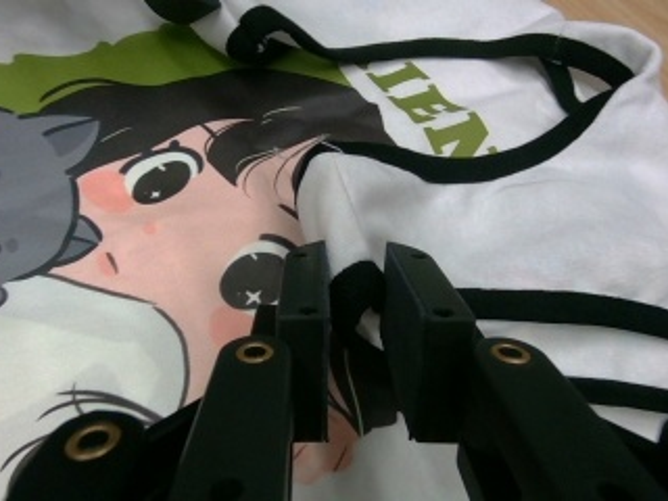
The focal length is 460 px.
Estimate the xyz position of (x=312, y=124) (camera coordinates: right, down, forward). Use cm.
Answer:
(-0.8, -4.4, 15.6)

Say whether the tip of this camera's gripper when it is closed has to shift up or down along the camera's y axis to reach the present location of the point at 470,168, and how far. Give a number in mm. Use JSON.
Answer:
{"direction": "up", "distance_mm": 33}

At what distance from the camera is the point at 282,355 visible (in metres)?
0.066

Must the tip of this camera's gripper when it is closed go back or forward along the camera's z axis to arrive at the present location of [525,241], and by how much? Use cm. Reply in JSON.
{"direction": "forward", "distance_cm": 1.9}

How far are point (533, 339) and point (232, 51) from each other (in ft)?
0.442

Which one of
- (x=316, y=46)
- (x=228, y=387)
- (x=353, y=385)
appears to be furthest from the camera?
(x=316, y=46)

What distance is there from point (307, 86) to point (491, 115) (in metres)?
0.070

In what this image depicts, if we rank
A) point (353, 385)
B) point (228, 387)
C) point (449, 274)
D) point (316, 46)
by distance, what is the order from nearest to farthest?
point (228, 387) < point (353, 385) < point (449, 274) < point (316, 46)

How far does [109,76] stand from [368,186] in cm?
10.4

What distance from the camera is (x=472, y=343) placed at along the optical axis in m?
0.070

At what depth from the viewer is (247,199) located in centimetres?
13.5

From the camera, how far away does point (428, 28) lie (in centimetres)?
19.5

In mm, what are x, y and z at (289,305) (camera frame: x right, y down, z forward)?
(-7, 9, 72)

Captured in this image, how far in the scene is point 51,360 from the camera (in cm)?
10.3

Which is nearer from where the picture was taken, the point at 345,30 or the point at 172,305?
the point at 172,305

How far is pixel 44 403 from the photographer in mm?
98

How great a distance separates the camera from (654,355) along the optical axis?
117 millimetres

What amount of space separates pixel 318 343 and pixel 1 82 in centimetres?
14.2

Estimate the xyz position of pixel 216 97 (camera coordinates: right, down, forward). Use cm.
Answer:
(-4.1, -5.3, 15.4)

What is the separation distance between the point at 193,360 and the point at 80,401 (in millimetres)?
26

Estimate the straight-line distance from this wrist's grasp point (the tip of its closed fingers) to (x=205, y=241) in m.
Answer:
0.042

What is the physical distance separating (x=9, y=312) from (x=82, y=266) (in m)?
0.019

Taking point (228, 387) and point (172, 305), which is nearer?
point (228, 387)

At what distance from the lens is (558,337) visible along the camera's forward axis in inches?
4.50

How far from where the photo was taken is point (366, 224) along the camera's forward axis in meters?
0.101

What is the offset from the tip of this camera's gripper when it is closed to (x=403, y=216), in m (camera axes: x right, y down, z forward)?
(0.016, -0.016, 0.012)

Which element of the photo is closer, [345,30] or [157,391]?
[157,391]
